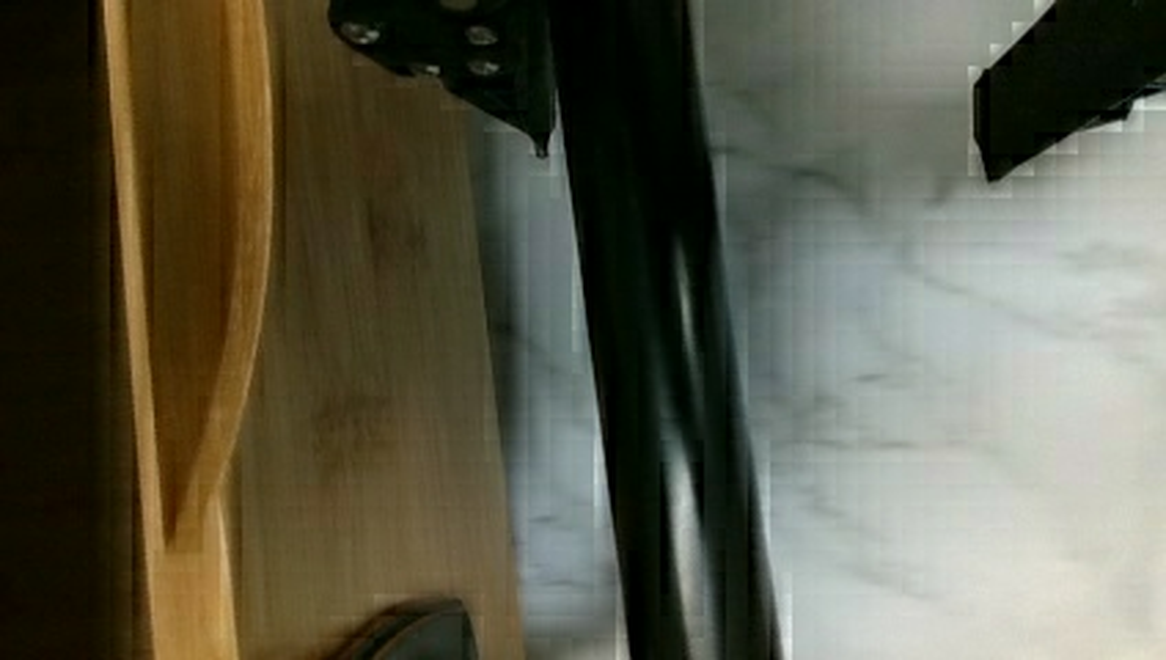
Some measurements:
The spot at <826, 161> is 0 cm above the countertop.
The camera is 21 cm above the countertop.
